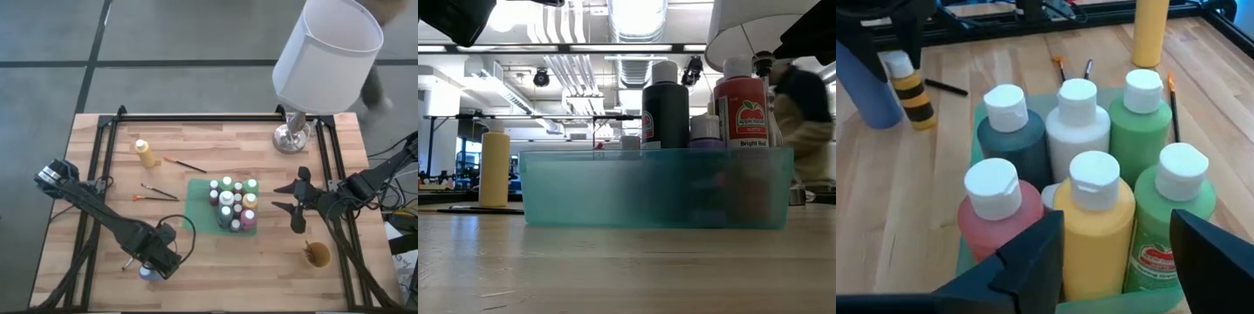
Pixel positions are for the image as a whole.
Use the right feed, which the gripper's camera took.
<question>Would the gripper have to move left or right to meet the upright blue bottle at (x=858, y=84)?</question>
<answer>Left.</answer>
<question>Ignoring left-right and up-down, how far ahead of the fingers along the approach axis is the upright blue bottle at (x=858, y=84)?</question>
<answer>Around 12.4 inches.</answer>
